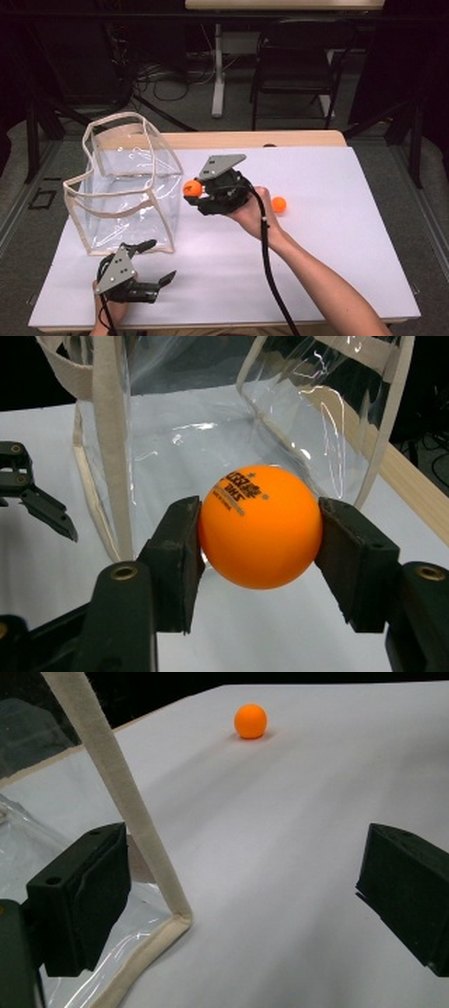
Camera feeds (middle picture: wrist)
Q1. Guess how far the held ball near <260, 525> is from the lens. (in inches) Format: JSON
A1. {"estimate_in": 2.7}

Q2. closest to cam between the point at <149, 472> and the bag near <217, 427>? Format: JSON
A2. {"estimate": "point at <149, 472>"}

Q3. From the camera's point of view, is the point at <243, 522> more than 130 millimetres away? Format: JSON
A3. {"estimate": false}

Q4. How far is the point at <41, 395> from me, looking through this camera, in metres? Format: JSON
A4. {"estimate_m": 1.128}

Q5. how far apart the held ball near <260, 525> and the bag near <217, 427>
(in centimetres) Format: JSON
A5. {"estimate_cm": 35.6}

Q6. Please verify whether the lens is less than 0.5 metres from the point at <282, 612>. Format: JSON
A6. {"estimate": true}

